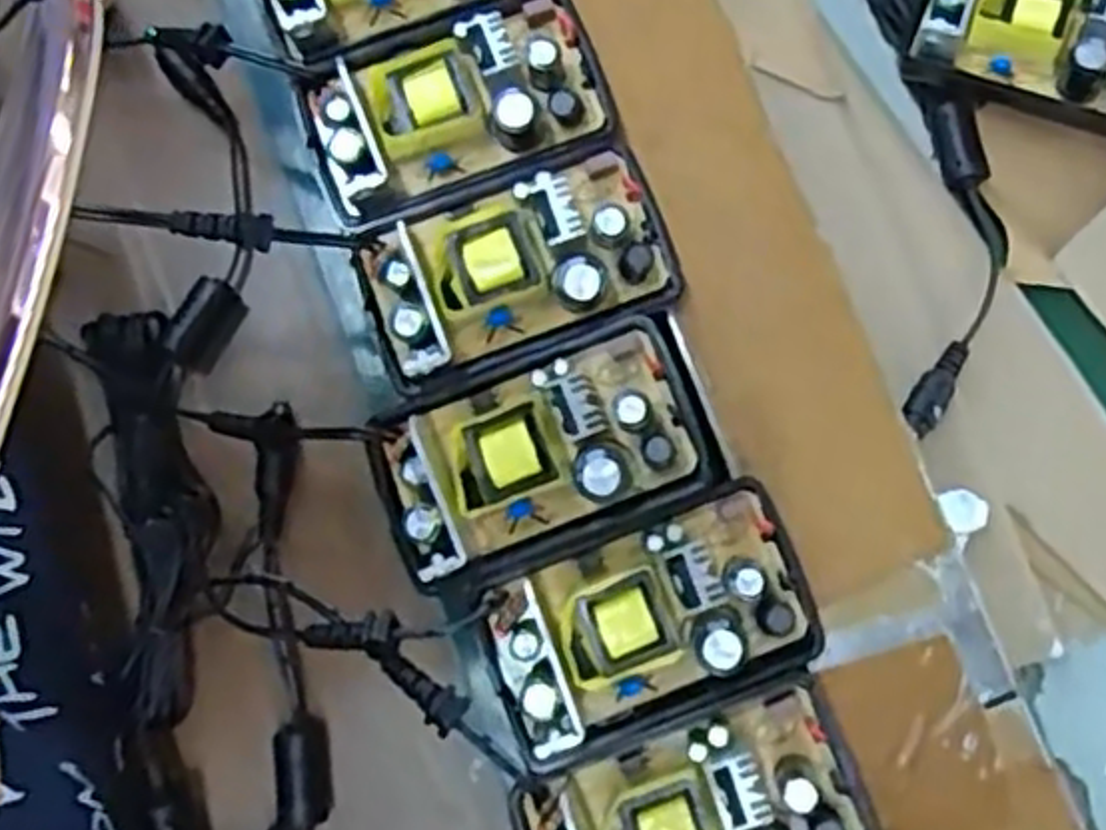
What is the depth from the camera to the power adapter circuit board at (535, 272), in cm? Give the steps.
Edge pixels: (371, 321), (658, 215)
Real size parallel to the image plane ≈ 8.1 cm
Size in pixels = √((658 - 371)² + (321 - 215)²) = 306 px
Focal length ≈ 1140 px
Distance = focal length · real size / size in pixels = 1140 · 8.1 / 306 = 30.2 cm
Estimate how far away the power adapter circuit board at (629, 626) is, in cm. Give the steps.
Edge pixels: (499, 695), (797, 571)
Real size parallel to the image plane ≈ 8.0 cm
Size in pixels = √((797 - 499)² + (695 - 571)²) = 323 px
Distance = focal length · real size / size in pixels = 1140 · 8.0 / 323 = 28.2 cm
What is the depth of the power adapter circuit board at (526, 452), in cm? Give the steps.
Edge pixels: (387, 510), (697, 390)
Real size parallel to the image plane ≈ 8.5 cm
Size in pixels = √((697 - 387)² + (510 - 390)²) = 332 px
Distance = focal length · real size / size in pixels = 1140 · 8.5 / 332 = 29.2 cm
